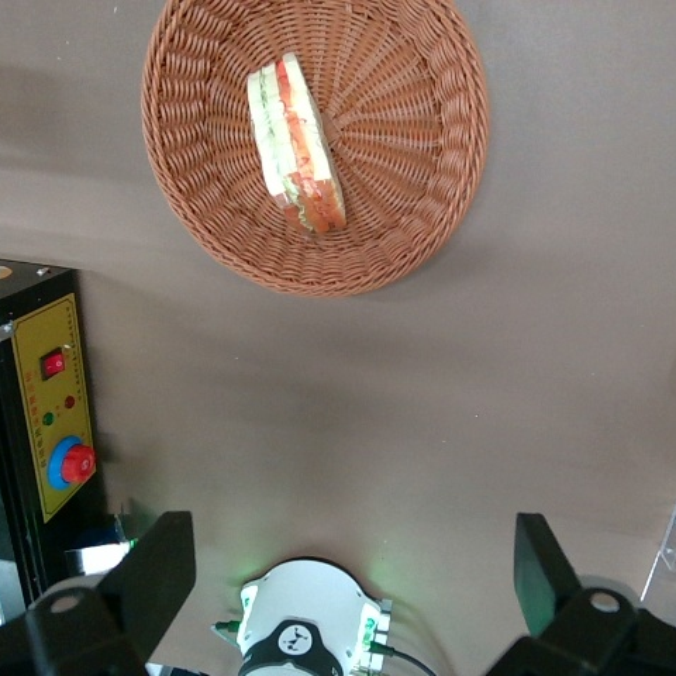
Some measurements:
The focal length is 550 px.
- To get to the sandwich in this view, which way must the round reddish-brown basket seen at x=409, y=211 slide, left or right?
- Left
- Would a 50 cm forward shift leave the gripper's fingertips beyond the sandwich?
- Yes
